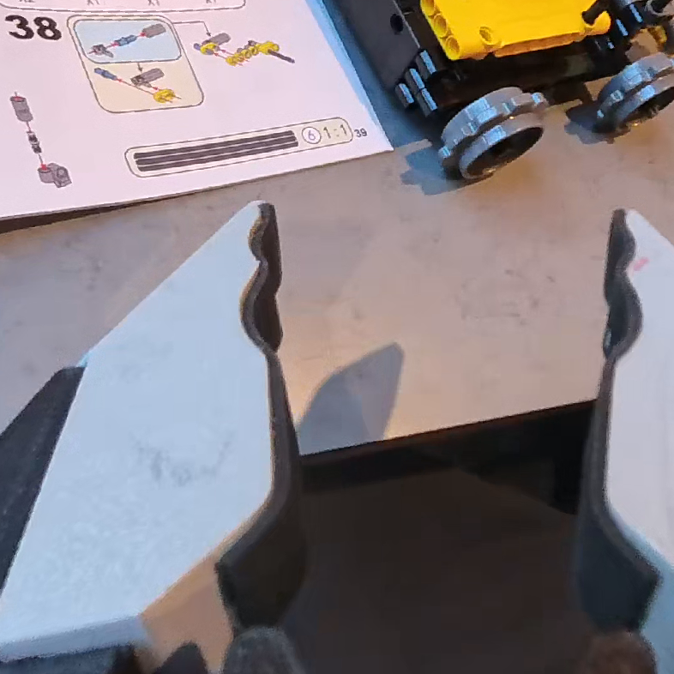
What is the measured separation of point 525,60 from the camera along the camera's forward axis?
0.749ft

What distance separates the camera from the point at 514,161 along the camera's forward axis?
0.241 metres

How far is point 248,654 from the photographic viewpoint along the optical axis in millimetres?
64

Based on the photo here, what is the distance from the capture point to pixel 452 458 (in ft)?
0.694

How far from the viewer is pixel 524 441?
0.228m

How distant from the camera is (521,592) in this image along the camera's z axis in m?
0.233

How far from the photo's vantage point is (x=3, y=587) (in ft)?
0.240

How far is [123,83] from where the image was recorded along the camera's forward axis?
198mm
